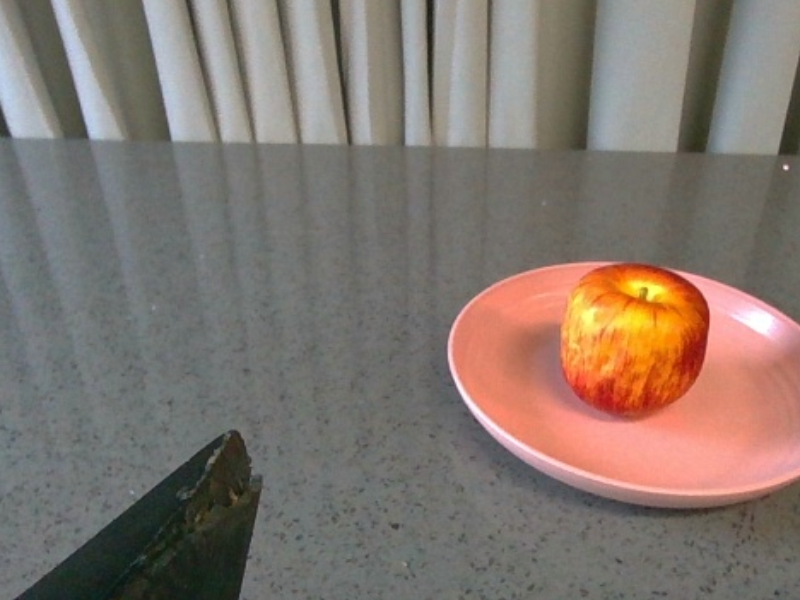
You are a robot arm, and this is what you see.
**Once the photo is flipped left to right, which side of the frame holds the apple, right or left?**
Left.

**If this photo were rotated 180 degrees, would the apple end up left of centre?**
Yes.

